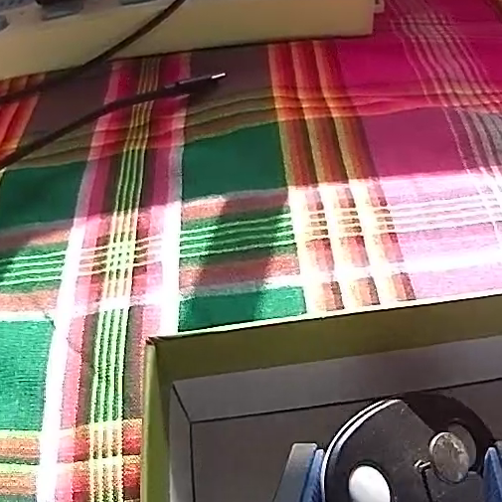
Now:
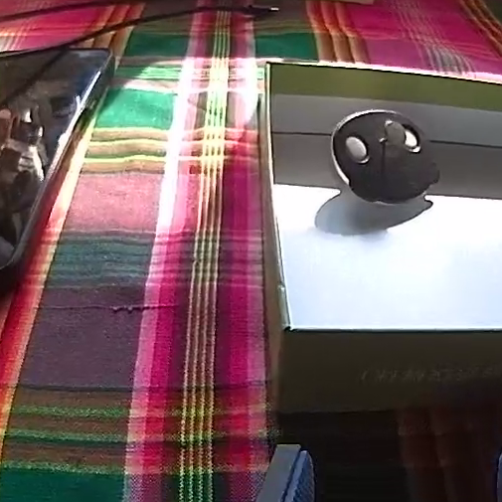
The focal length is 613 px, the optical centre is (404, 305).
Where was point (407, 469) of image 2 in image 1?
out of view
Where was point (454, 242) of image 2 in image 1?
out of view
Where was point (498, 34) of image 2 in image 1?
out of view
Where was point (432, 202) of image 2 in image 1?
out of view
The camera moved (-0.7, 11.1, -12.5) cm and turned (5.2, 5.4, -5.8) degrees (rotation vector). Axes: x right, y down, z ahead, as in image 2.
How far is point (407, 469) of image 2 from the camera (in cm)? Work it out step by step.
Same point in image 1: out of view, so can't triangulate
Depth ≈ 16.5 cm
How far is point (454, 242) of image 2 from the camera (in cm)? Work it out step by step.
Same point in image 1: out of view, so can't triangulate
Depth ≈ 23.4 cm
